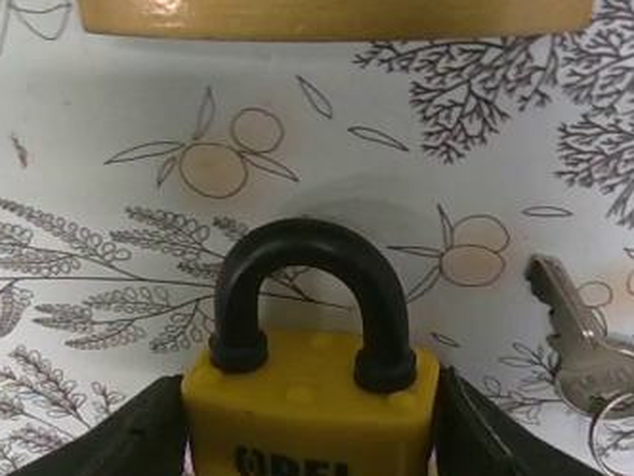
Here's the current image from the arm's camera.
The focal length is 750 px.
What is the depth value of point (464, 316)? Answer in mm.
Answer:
Close to 138 mm.
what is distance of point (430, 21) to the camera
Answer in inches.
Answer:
3.7 in.
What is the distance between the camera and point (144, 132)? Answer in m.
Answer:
I'd estimate 0.125 m.
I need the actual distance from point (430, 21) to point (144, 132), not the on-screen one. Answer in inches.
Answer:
They're about 2.1 in apart.
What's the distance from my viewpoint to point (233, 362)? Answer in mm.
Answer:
Maybe 131 mm.
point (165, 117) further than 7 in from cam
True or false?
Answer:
false
